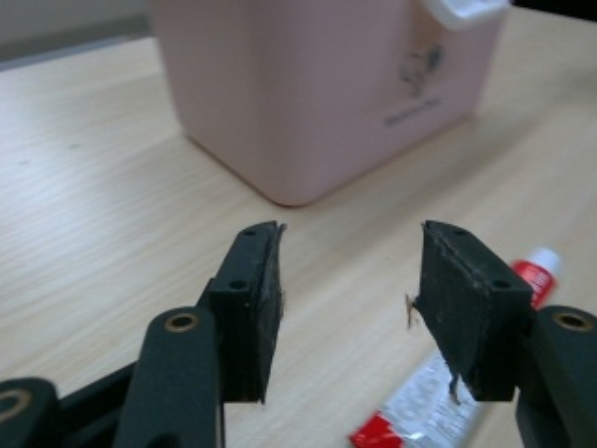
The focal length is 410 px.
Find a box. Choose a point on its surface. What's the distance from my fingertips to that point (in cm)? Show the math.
Where the fingertips would meet: pixel (353, 251), depth ~ 11.4 cm
Box: pixel (316, 84), depth ~ 19.7 cm
Forward = object depth - fingertip depth = 19.7 - 11.4 = 8.3 cm
Right of the fingertips ~ -1.1 cm
Down from the fingertips ~ -7.5 cm
Distance = sqrt(forward**2 + right**2 + down**2) = sqrt(8.3**2 + (-1.1)**2 + (-7.5)**2) = 11.2 cm
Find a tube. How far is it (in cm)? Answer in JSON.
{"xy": [446, 396], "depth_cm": 14.3}
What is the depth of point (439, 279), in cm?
9.3
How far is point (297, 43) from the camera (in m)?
0.179
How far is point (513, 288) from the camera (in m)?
0.071
